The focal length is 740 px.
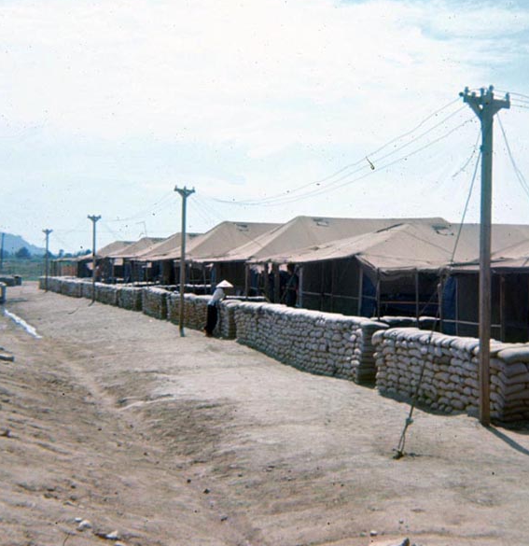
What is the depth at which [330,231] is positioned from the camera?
3340 centimetres

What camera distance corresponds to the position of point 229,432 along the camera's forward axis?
32.9ft

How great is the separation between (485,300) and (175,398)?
554 centimetres

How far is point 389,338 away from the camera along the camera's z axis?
1246 cm

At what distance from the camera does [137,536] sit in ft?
19.9

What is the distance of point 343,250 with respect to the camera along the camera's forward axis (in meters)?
22.0

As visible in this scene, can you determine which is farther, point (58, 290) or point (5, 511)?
point (58, 290)

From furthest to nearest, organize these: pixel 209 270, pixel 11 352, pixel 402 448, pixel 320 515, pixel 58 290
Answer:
pixel 58 290 → pixel 209 270 → pixel 11 352 → pixel 402 448 → pixel 320 515

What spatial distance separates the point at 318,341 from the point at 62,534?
10.5 metres

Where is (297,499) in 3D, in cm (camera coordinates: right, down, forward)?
(32, 222, 725)

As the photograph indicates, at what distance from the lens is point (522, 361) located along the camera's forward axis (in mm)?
9600

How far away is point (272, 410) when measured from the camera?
11.1 metres

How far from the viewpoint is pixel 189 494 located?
786 cm

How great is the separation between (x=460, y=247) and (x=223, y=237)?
58.8ft

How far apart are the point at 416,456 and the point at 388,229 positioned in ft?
51.4

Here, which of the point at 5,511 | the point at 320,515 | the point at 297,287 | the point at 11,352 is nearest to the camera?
the point at 5,511

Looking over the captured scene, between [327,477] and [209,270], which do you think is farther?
[209,270]

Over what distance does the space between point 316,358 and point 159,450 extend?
6243mm

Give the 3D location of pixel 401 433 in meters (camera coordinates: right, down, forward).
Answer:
(1.75, 2.04, 9.37)

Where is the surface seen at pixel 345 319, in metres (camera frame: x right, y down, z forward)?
(1.59, 0.92, 14.48)

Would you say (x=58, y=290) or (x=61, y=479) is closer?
(x=61, y=479)

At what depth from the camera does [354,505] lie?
268 inches

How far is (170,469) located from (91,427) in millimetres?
2223
